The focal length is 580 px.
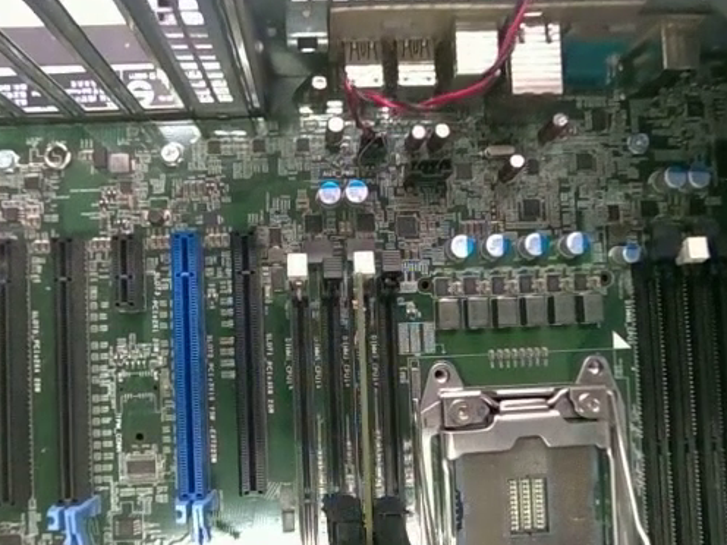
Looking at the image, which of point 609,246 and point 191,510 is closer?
point 191,510

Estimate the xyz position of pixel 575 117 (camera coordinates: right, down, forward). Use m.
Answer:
(0.078, -0.057, 0.220)

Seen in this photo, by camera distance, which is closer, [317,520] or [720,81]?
[317,520]

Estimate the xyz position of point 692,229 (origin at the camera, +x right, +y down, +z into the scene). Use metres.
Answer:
(0.120, -0.016, 0.217)

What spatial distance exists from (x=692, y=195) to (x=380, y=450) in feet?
0.490

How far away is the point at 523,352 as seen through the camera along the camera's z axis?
20.8 centimetres

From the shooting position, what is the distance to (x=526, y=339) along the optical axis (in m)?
0.209

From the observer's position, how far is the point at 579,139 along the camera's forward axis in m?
0.219

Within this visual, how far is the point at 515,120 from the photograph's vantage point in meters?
0.215

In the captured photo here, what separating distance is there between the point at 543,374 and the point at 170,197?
0.147 m

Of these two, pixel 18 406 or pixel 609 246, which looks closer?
pixel 18 406

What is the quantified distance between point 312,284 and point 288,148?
50 millimetres

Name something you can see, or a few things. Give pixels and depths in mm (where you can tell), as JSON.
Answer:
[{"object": "empty silver processor socket", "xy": [529, 484], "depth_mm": 202}, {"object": "ram", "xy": [365, 434]}, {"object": "green motherboard", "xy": [134, 428], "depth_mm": 194}]

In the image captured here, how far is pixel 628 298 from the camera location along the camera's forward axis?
0.214 meters

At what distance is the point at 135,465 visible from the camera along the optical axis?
0.633ft

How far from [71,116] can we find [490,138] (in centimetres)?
15.0

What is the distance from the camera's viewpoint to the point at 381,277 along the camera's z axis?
0.645ft

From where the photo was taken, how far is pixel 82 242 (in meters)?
0.199
